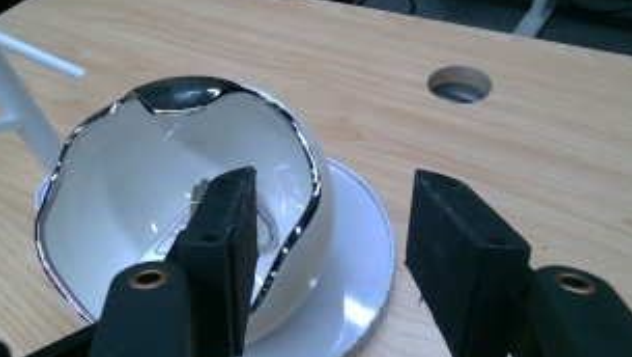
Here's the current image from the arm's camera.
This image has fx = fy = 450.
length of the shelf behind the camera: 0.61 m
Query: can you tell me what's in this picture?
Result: a robot gripper's black fingers are over a wooden table, next to a shiny white bowl with a dark wavy rim that has a small metallic item inside and sits by a round white plate.
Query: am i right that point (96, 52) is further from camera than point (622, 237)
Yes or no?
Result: Yes
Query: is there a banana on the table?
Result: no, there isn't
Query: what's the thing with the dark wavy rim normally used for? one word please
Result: serving
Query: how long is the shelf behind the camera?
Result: 0.61 m
